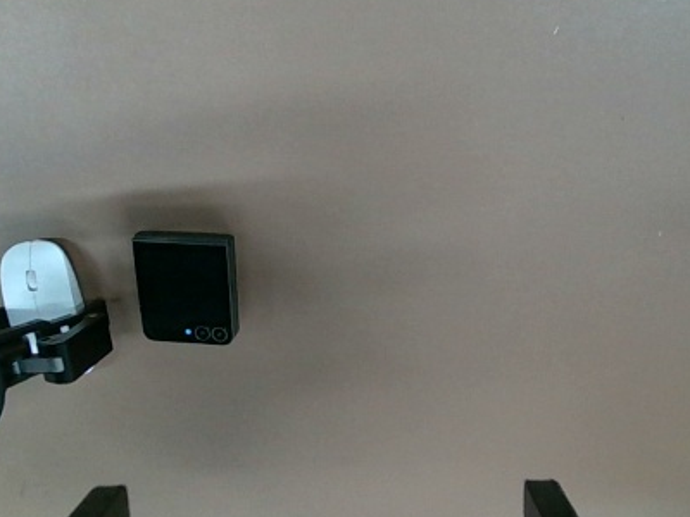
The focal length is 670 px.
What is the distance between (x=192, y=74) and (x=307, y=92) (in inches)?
3.18

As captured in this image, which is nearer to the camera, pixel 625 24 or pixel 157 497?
pixel 625 24

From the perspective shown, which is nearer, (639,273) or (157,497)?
(639,273)

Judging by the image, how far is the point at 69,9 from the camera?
45.6 cm

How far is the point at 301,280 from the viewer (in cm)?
49.6

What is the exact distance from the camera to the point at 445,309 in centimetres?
48.5

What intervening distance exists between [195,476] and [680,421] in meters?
0.39

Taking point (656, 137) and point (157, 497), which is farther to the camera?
point (157, 497)

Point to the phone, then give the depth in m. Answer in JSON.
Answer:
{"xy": [181, 285], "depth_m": 0.494}

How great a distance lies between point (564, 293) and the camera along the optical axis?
0.47 m

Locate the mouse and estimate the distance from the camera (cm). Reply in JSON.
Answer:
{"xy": [37, 276], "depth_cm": 50.3}

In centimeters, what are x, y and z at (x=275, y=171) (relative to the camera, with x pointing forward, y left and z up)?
(47.1, 4.9, 6.1)

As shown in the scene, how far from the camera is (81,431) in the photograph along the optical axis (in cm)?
57.5

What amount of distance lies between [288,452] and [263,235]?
0.19m

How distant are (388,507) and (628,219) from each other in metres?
0.30

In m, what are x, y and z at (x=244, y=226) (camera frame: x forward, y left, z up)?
(0.489, 0.073, 0.023)

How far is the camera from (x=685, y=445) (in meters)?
0.49

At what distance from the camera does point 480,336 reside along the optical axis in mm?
488

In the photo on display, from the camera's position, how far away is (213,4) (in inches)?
17.33
